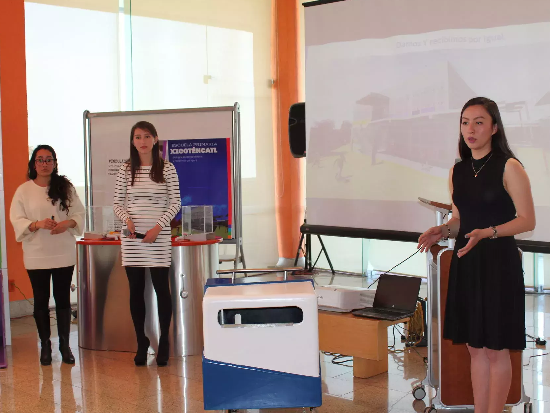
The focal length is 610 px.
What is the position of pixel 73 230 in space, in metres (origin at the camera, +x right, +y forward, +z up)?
(-1.30, 3.90, -0.16)

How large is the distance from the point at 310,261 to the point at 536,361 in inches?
154

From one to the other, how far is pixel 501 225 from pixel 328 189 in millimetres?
2204

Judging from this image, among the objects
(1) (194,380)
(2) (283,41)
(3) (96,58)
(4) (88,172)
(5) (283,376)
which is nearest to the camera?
(5) (283,376)

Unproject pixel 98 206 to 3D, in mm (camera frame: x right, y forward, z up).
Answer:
(-1367, 4669, 1)

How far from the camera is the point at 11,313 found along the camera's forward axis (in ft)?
17.3

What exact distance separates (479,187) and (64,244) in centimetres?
259

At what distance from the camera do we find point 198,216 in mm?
4280

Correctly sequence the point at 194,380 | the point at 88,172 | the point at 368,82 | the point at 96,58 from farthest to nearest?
the point at 96,58, the point at 88,172, the point at 368,82, the point at 194,380

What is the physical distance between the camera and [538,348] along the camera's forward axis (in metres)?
4.15

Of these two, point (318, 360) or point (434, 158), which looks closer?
point (318, 360)

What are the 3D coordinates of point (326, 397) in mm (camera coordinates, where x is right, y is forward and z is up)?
(268, 3189, -1005)

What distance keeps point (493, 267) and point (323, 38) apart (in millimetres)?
2611

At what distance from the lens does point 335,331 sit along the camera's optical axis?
3.49m

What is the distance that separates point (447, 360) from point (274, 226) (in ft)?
17.0

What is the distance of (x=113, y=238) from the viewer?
425cm

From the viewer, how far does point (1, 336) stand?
4.27 metres

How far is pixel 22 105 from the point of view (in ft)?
17.5

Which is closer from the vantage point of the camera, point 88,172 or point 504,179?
point 504,179

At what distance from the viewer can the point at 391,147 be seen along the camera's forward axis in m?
4.19

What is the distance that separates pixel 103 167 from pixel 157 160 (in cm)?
150

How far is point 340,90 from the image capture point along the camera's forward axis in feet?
14.5

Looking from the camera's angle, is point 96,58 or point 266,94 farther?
point 266,94
